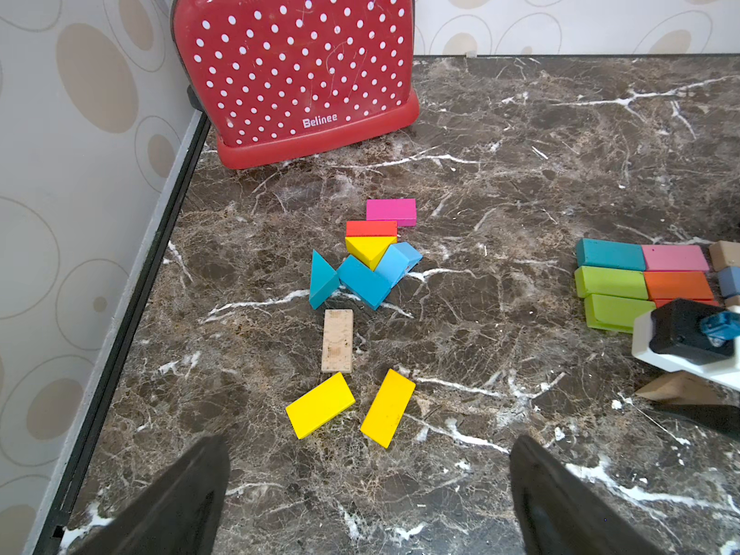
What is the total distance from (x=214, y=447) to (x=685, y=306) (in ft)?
0.90

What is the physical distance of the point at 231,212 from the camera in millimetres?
402

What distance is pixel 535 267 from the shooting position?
0.35m

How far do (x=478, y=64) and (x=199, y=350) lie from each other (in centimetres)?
55.5

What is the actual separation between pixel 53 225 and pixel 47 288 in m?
0.06

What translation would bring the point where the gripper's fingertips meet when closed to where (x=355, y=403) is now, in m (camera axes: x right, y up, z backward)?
(-0.013, -0.066, -0.210)

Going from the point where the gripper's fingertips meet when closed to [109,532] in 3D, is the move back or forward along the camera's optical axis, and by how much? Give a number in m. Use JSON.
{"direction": "back", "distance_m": 0.035}

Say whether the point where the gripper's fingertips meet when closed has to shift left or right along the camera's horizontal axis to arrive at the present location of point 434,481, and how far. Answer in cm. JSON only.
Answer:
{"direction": "right", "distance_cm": 5.8}

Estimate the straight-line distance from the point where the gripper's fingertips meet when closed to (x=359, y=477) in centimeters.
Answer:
22.0

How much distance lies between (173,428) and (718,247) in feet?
1.97

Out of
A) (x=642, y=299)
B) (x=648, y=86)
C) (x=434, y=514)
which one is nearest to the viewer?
(x=434, y=514)

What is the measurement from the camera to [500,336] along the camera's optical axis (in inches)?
12.79

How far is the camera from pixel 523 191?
15.57 inches

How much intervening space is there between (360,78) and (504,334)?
31.2 centimetres

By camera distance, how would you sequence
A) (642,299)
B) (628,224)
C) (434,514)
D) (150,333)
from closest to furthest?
(434,514) < (642,299) < (150,333) < (628,224)

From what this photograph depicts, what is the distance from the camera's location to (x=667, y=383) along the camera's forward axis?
10.98 inches

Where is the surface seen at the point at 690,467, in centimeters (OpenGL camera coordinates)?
(27.9, -15.5, -27.4)

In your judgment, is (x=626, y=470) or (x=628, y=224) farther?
(x=628, y=224)

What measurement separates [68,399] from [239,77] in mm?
385

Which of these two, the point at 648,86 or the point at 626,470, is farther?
the point at 648,86

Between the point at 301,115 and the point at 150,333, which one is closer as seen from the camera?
the point at 150,333

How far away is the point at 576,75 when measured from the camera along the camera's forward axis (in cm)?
47.6

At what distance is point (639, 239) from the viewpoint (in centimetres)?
36.2

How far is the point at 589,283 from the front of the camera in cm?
32.7

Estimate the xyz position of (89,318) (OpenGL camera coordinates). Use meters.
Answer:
(-0.336, -0.046, -0.363)

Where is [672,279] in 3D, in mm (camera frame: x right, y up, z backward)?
(313, -2, -326)

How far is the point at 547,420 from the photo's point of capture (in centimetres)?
29.2
